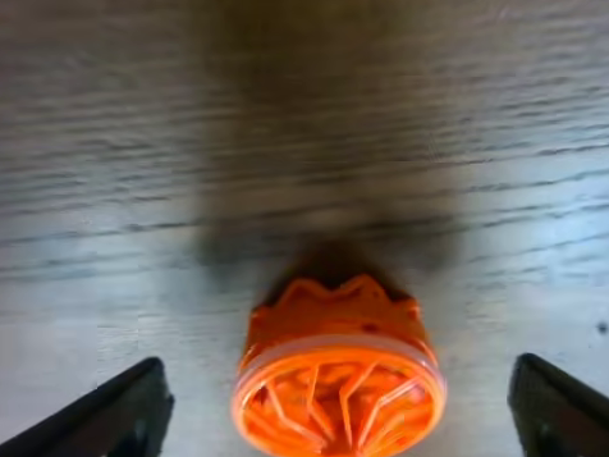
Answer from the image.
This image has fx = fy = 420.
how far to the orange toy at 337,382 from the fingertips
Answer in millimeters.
About 6 mm straight-line.
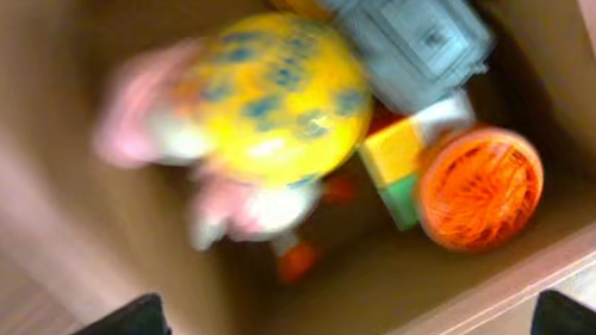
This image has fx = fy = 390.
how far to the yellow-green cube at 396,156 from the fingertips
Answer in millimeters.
About 95 mm straight-line.
